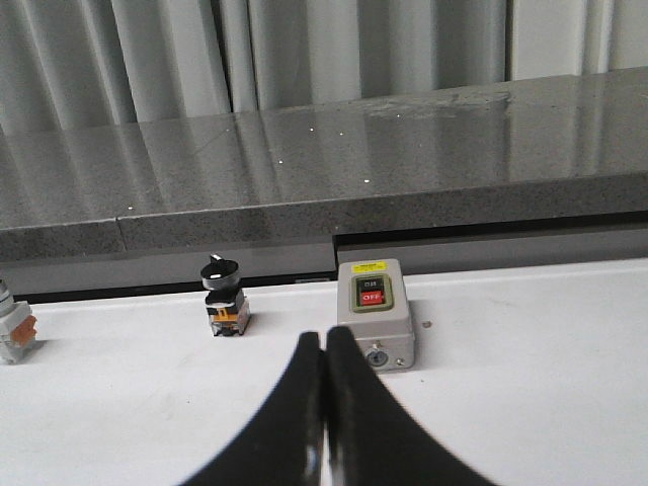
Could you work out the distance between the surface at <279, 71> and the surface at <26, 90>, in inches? 24.0 in
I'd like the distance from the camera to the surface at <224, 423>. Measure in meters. 0.369 m
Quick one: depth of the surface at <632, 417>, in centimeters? 32.7 cm
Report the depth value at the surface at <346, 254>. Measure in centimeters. 54.0 cm
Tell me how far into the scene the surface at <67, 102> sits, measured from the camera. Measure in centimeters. 116.3 cm
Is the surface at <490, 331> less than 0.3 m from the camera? no
